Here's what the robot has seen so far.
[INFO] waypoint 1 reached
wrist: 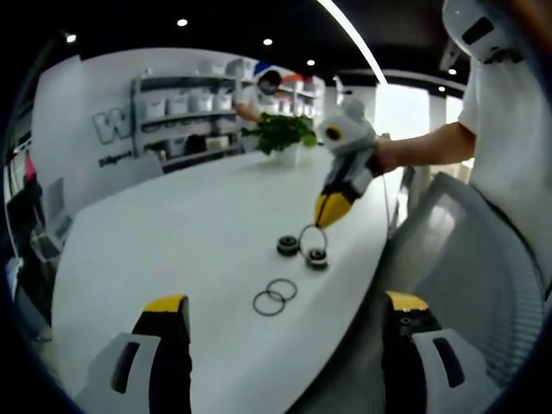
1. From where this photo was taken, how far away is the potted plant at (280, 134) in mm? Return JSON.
{"answer_mm": 869}
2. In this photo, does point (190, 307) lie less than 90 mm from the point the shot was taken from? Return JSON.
{"answer": false}
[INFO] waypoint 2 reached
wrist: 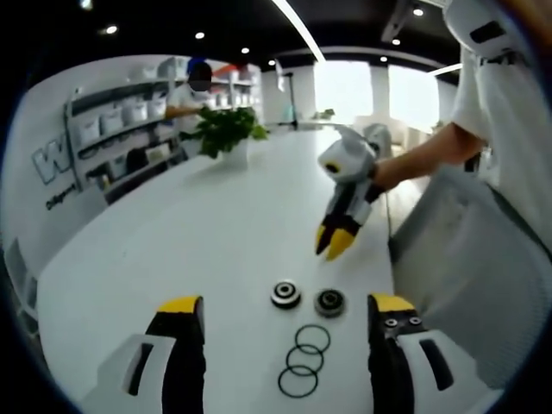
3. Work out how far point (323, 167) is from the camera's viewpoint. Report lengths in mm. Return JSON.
{"answer_mm": 279}
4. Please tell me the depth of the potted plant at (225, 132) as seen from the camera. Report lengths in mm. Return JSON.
{"answer_mm": 707}
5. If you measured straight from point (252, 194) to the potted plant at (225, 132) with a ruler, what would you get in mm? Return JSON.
{"answer_mm": 359}
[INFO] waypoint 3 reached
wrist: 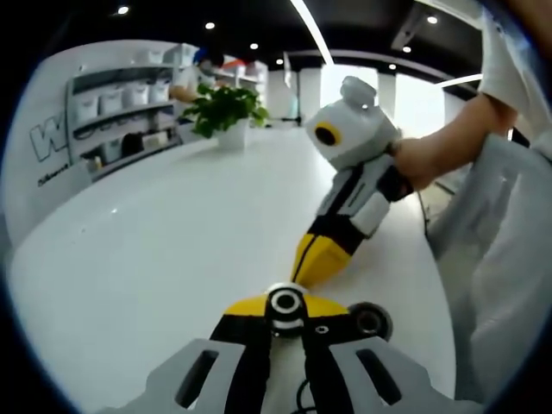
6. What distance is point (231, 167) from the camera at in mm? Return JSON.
{"answer_mm": 483}
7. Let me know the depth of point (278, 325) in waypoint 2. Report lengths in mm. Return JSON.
{"answer_mm": 209}
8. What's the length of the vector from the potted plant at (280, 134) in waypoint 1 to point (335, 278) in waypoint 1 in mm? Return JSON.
{"answer_mm": 780}
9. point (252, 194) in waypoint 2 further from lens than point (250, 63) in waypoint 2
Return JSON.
{"answer": false}
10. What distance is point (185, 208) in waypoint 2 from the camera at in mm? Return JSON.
{"answer_mm": 524}
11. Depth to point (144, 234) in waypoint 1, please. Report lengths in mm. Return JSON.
{"answer_mm": 381}
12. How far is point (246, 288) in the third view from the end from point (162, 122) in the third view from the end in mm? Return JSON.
{"answer_mm": 2411}
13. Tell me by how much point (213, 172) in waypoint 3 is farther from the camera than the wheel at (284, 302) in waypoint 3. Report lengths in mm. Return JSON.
{"answer_mm": 343}
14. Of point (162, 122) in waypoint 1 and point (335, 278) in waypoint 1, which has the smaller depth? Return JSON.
{"answer": "point (335, 278) in waypoint 1"}
